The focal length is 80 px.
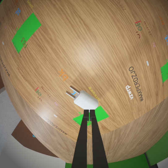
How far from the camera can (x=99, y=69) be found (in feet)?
0.402

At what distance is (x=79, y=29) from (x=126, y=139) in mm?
353

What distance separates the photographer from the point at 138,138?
225mm

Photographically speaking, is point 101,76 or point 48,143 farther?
point 48,143

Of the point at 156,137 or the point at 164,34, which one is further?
the point at 156,137

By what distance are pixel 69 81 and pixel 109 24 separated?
113 millimetres

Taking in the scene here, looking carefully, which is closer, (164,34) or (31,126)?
(164,34)

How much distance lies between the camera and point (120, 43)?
0.338 ft

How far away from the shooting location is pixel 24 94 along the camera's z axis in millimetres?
156

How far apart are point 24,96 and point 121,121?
247mm

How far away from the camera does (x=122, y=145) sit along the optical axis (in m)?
0.244

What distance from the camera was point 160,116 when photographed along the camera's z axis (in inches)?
6.63

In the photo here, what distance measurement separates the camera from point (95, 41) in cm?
10.6

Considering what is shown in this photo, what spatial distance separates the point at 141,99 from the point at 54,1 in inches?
9.98

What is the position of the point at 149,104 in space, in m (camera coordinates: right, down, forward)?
(0.158, 0.051, 0.147)

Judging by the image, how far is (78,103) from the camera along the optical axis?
127 millimetres

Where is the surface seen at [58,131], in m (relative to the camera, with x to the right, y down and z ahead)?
(-0.081, 0.142, 0.206)

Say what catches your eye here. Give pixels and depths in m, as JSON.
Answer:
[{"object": "plug", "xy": [83, 99], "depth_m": 0.124}]
